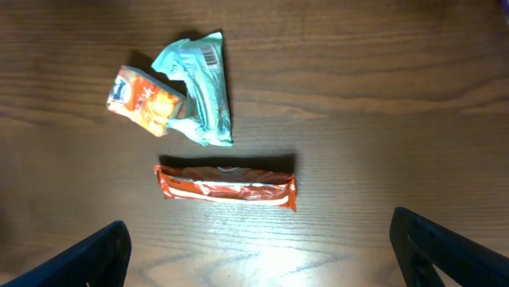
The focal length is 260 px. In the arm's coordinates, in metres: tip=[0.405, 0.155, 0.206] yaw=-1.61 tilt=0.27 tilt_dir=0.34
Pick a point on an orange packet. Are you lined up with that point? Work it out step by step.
Orange packet: at (144, 100)
Going straight down, the gripper lands at: (272, 140)
Error right in the picture: about -0.138 m
Error up in the picture: about 0.047 m
Picture right, in the arm's axes = (cos(yaw), sin(yaw)) = (cos(-1.61), sin(-1.61)) = (-0.039, -0.999)
Picture up, in the arm's axes = (-sin(yaw), cos(yaw)) = (0.999, -0.039)
Move = error right * picture right + error up * picture up = -0.138 * (-0.039, -0.999) + 0.047 * (0.999, -0.039) = (0.052, 0.136) m
Goal = tip + move = (0.405, 0.155) + (0.052, 0.136) = (0.457, 0.291) m
Distance to move = sqrt(0.052^2 + 0.136^2) = 0.146 m
Lined up (within 0.02 m)? 0.146 >= 0.02, so no
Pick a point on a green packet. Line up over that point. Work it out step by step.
Green packet: at (189, 60)
Going straight down, the gripper lands at: (272, 140)
Error right in the picture: about -0.082 m
Error up in the picture: about 0.086 m
Picture right, in the arm's axes = (cos(yaw), sin(yaw)) = (cos(-1.61), sin(-1.61)) = (-0.039, -0.999)
Picture up, in the arm's axes = (-sin(yaw), cos(yaw)) = (0.999, -0.039)
Move = error right * picture right + error up * picture up = -0.082 * (-0.039, -0.999) + 0.086 * (0.999, -0.039) = (0.089, 0.079) m
Goal = tip + move = (0.405, 0.155) + (0.089, 0.079) = (0.494, 0.234) m
Distance to move = sqrt(0.089^2 + 0.079^2) = 0.119 m
Lined up already (within 0.02 m)? 0.119 >= 0.02, so no
